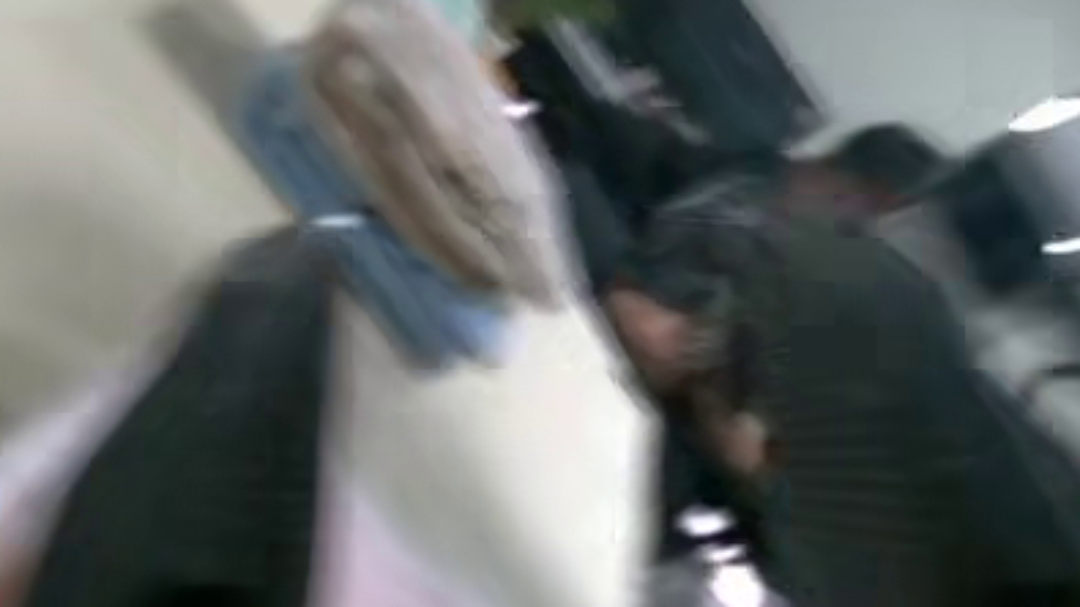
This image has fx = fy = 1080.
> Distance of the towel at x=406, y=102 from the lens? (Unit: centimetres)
45.6 cm
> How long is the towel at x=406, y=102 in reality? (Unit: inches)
6.5 in
